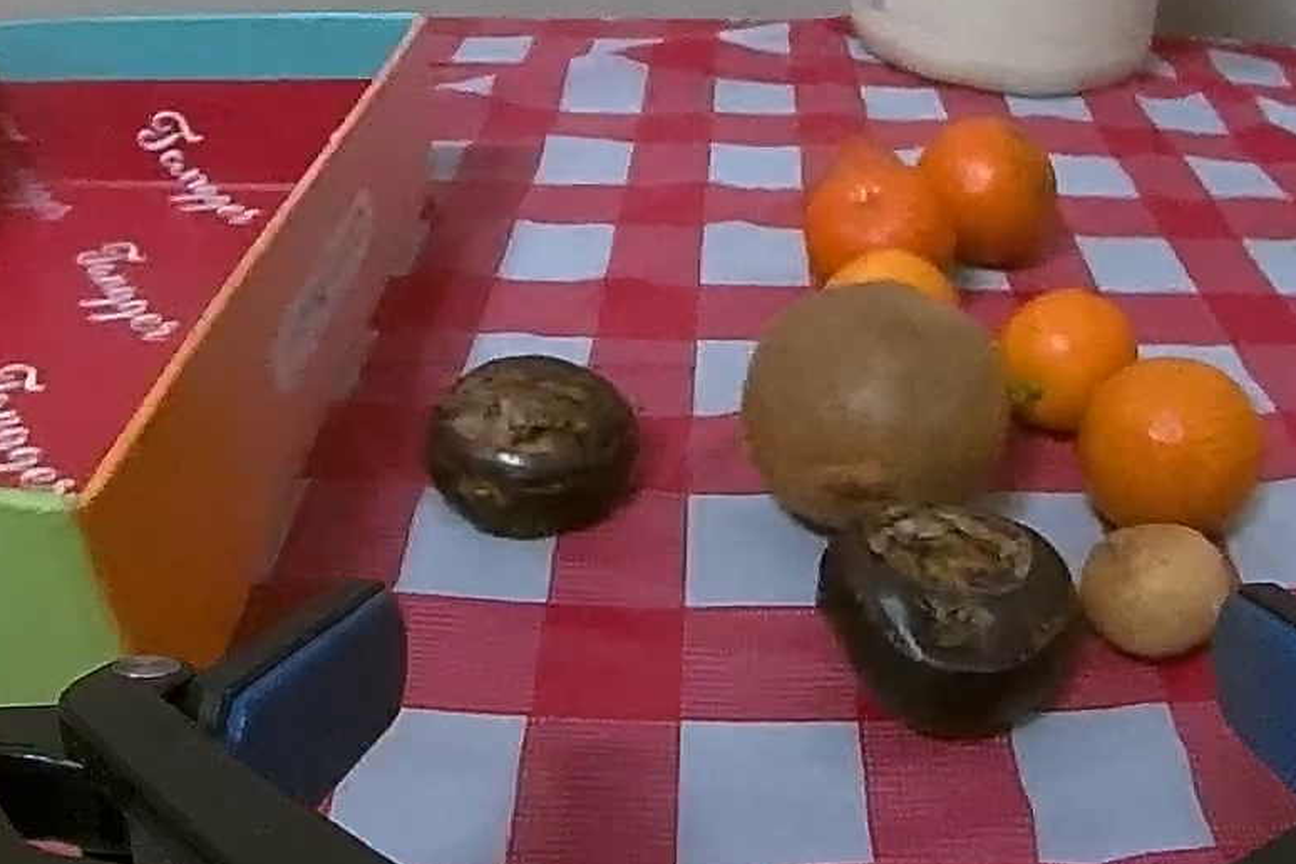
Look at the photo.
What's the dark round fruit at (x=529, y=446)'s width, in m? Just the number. 0.042
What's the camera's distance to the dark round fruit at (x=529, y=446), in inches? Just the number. 9.2
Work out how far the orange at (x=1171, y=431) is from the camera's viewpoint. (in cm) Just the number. 23.4
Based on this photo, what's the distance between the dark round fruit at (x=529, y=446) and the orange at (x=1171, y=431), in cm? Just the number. 12.3
